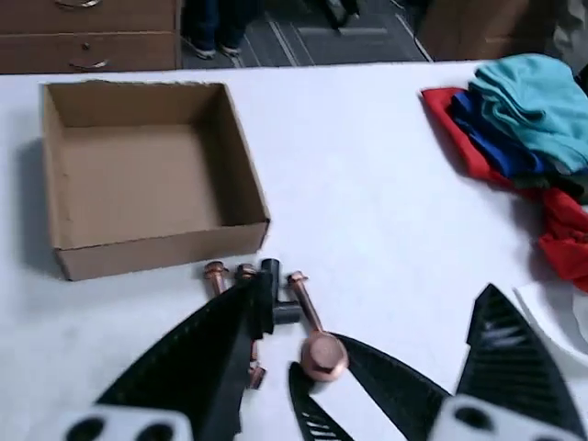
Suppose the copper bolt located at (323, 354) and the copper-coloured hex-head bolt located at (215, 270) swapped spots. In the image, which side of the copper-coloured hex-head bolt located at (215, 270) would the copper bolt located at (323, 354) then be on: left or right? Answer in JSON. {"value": "left"}
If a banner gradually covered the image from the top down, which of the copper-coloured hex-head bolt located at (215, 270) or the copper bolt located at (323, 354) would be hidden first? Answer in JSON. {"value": "the copper-coloured hex-head bolt"}
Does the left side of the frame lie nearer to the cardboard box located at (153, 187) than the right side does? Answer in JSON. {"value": "yes"}
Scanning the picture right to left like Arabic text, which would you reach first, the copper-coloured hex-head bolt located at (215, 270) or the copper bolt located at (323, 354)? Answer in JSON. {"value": "the copper bolt"}
